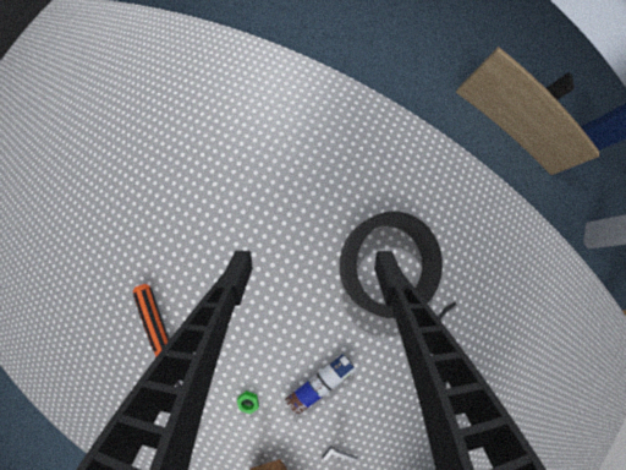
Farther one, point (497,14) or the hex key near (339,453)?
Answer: point (497,14)
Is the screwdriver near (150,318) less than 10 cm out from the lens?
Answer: no
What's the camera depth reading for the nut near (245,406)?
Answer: about 23.0 cm
